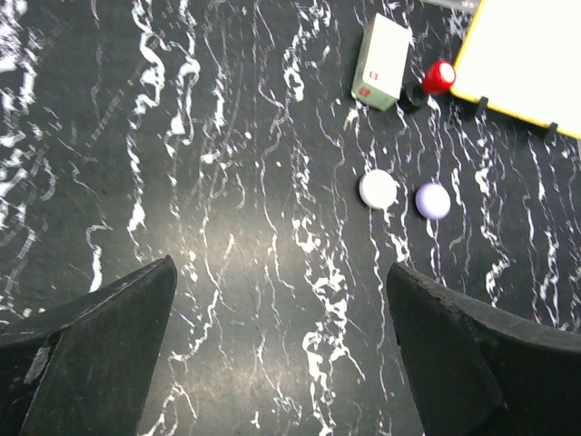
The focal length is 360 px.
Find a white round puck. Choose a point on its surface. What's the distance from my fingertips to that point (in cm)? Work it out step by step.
Where the fingertips would meet: pixel (279, 265), depth ≈ 14.9 cm
White round puck: pixel (378, 186), depth ≈ 44.6 cm
Ahead = object depth - fingertip depth = 44.6 - 14.9 = 29.7 cm
Right of the fingertips ≈ 12.0 cm
Down from the fingertips ≈ -6.1 cm
Straight-line distance = √(ahead² + right² + down²) = √(29.7² + 12.0² + (-6.1)²) = 32.6 cm
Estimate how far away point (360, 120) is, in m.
0.475
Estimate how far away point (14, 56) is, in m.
0.349
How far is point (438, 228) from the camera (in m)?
0.488
